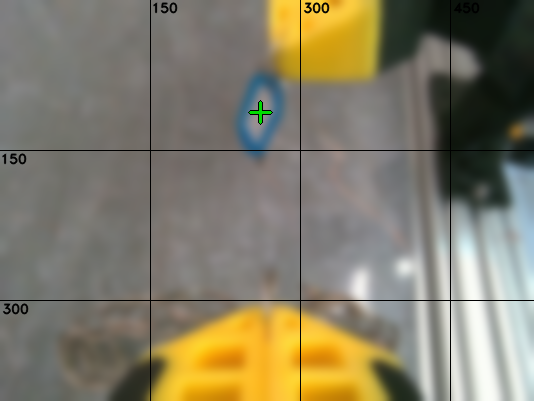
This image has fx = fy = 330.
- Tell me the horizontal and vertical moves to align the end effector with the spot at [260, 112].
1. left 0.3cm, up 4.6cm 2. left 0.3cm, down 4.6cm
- 1.
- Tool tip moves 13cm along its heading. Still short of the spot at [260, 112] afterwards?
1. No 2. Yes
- 1.
